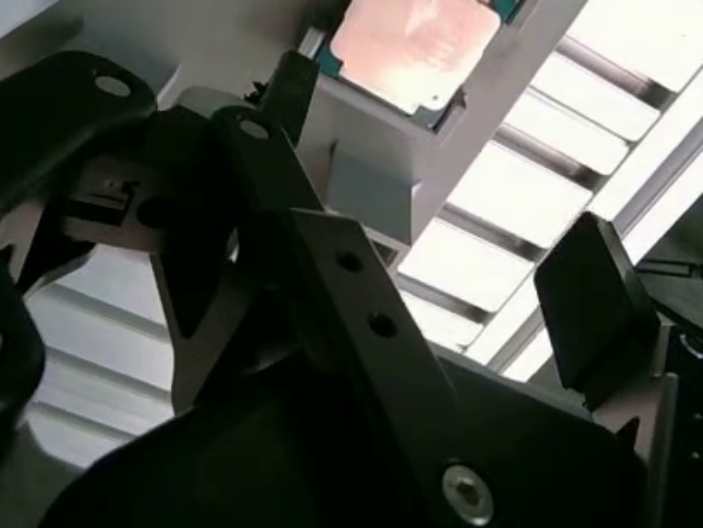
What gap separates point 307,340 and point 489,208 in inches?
7.84

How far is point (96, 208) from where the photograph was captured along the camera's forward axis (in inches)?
3.88

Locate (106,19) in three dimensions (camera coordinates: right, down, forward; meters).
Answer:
(-0.081, -0.081, 0.227)

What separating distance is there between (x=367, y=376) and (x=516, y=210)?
8.26 inches

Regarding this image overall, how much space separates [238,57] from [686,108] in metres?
0.16

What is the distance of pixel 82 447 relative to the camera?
37.5 cm

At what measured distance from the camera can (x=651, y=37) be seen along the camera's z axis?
0.729ft

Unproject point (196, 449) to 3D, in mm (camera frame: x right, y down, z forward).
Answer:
(-14, 17, 66)

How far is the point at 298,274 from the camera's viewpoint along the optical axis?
0.276 ft

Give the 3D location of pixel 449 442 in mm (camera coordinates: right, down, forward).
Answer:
(10, 17, 69)

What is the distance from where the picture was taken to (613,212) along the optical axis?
266 millimetres

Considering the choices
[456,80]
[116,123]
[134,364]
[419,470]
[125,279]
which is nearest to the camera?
[419,470]

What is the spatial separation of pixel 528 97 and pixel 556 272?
114 mm

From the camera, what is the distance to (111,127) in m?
0.10

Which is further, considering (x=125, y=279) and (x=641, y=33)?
(x=125, y=279)

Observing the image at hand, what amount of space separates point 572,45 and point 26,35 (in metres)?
0.19

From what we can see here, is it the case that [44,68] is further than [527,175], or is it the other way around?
[527,175]

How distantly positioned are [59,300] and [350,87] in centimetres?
17.4

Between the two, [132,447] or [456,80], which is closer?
[132,447]

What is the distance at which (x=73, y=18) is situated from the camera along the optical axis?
0.746 ft

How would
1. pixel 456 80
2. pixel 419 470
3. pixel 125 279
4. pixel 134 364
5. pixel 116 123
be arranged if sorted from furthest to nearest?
pixel 134 364, pixel 125 279, pixel 456 80, pixel 116 123, pixel 419 470

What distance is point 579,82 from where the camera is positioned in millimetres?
234

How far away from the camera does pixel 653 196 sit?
0.26 metres
